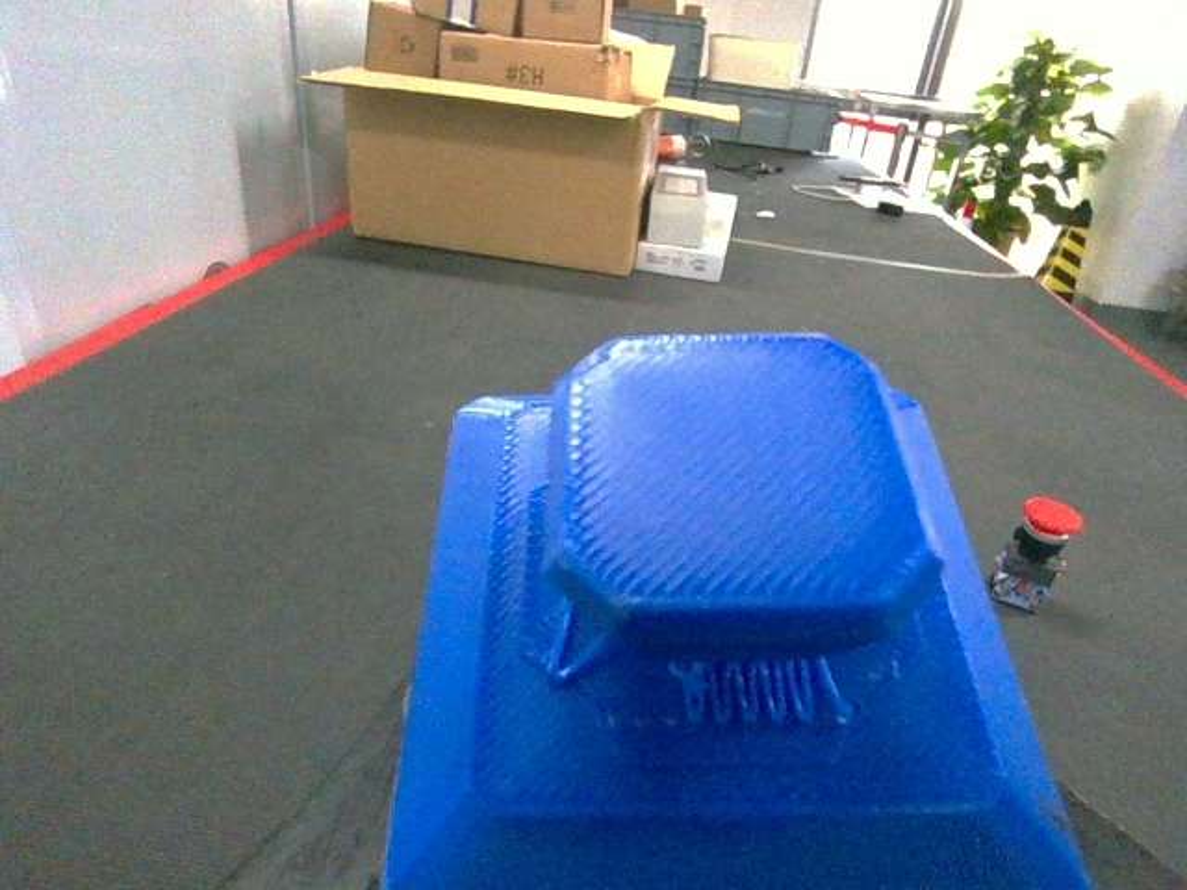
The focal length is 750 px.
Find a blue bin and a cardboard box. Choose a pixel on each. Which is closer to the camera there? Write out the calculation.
Blue bin: at (714, 662), depth: about 6.3 cm
Cardboard box: at (570, 69), depth: about 107.3 cm
Depths: 6.3 < 107.3
Closer: blue bin
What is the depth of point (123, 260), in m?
0.85
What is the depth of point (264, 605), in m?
0.48
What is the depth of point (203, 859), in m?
0.34
